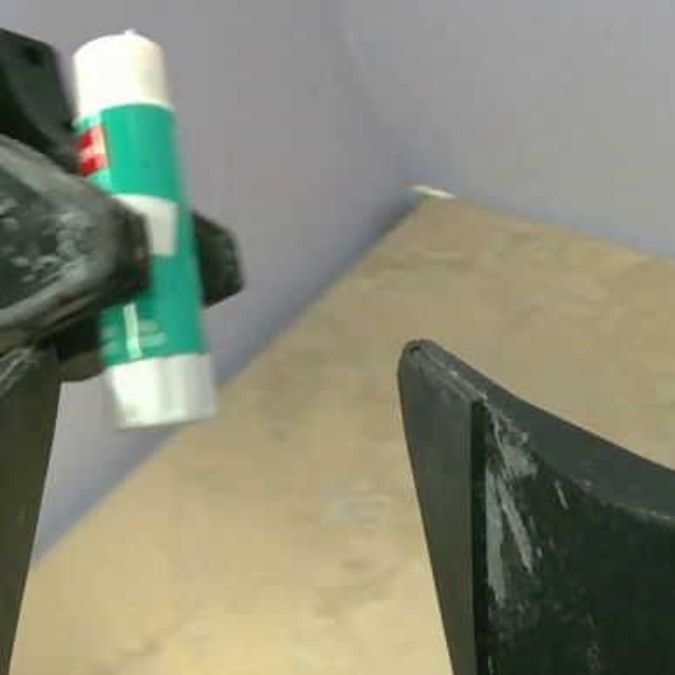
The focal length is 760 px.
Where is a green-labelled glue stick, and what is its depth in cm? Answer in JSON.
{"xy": [154, 339], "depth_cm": 13.1}
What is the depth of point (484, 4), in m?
0.63
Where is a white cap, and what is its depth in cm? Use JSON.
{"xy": [117, 63], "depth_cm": 14.3}
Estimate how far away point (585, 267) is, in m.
0.68
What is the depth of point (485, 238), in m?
0.78
